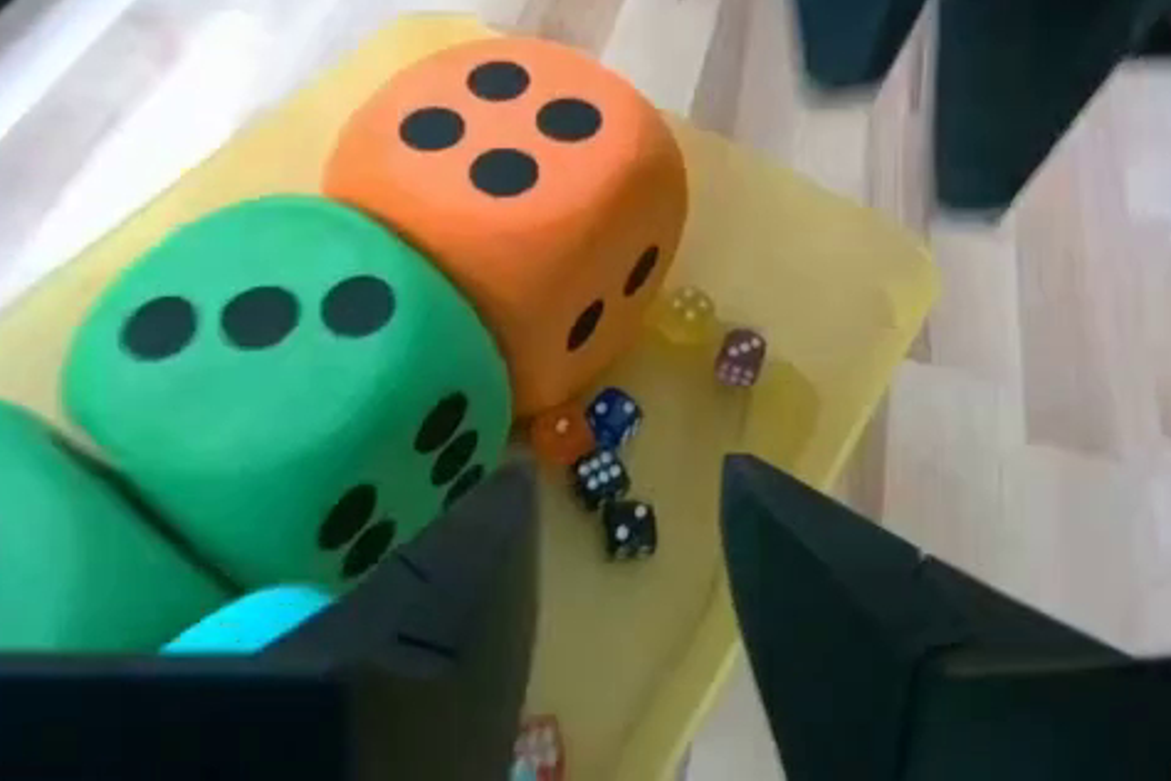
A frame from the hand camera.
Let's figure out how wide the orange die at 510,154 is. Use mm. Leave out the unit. 98
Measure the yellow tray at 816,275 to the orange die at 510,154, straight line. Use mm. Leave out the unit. 114
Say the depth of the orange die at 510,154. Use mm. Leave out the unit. 201
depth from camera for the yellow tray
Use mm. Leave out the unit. 258
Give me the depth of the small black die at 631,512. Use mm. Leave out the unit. 225
